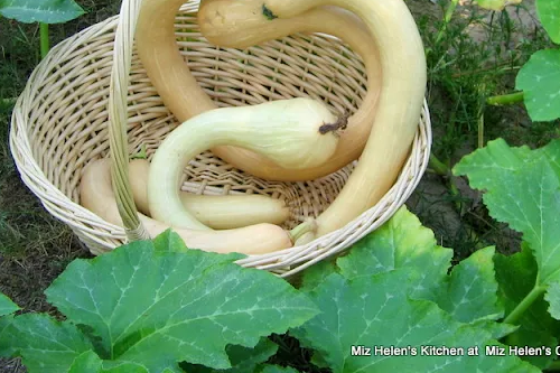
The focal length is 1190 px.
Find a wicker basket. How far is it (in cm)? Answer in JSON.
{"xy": [134, 115], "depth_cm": 142.8}
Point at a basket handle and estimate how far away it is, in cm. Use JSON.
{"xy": [132, 18], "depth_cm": 113.0}
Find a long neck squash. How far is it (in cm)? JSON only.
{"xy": [392, 66], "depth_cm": 126.7}
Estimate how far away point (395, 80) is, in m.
1.264
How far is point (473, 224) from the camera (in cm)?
142.3
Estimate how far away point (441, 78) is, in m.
1.532
